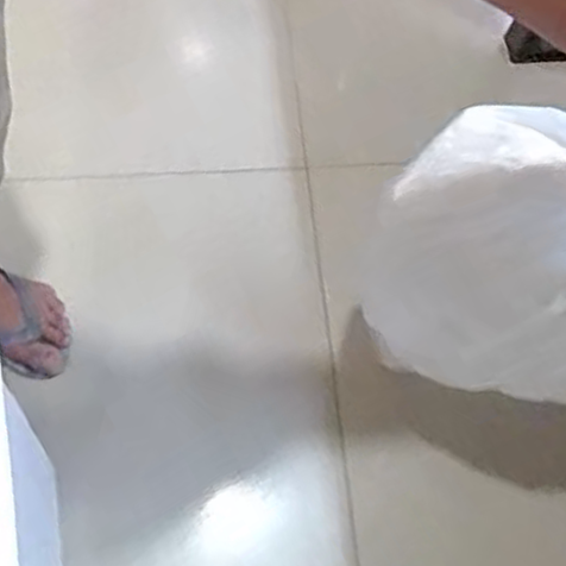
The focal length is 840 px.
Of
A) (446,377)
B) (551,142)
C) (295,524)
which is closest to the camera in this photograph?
(551,142)

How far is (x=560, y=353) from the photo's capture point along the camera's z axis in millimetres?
769

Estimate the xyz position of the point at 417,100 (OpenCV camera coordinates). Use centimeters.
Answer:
(23.7, -32.3, 147.7)

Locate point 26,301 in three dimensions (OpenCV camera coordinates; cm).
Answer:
(-32.3, 2.2, 105.7)

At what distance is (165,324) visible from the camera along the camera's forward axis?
1.088 m

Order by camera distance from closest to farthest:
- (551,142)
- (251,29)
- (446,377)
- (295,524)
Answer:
(551,142) → (446,377) → (295,524) → (251,29)

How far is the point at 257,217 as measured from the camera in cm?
115.3

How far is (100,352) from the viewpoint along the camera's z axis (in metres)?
1.066

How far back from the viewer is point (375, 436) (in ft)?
3.498

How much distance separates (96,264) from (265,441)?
1.006ft

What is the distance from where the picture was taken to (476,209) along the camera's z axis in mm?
718

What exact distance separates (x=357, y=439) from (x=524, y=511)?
200 millimetres

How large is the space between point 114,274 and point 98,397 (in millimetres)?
157

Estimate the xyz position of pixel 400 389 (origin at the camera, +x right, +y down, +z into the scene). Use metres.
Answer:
(0.141, 0.125, 1.080)

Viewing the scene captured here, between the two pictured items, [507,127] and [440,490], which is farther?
[440,490]

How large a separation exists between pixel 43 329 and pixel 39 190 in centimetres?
18.4

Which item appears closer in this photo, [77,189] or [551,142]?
[551,142]

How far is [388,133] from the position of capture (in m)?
1.531

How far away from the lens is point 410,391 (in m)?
1.079

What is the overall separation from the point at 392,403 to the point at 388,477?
85mm

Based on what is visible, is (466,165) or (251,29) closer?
(466,165)

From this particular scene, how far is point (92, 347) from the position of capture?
1.066 meters

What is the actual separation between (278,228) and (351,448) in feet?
0.962
